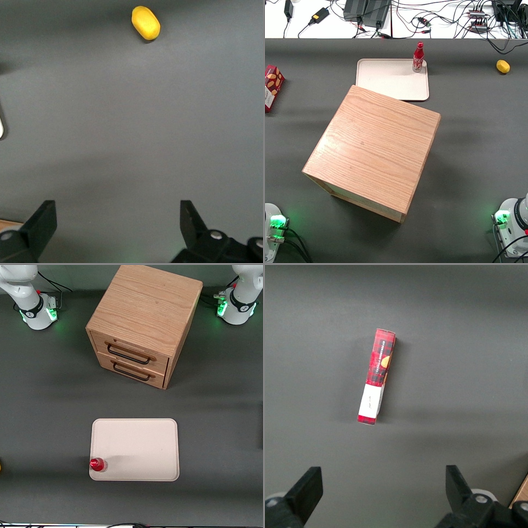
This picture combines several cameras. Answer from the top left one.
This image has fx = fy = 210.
Between the spot at <19, 39> and the spot at <114, 253>, the one that lies farther from the camera is the spot at <114, 253>.
In this image, the depth of the spot at <1, 167> is roughly 59.7 cm.
In the real scene, the spot at <19, 39> and the spot at <209, 187> are separated by 66.9 cm, point to point.
The distance between the lens and the spot at <252, 102> is 58.8 cm.
The spot at <152, 226> is at a depth of 65.2 cm.
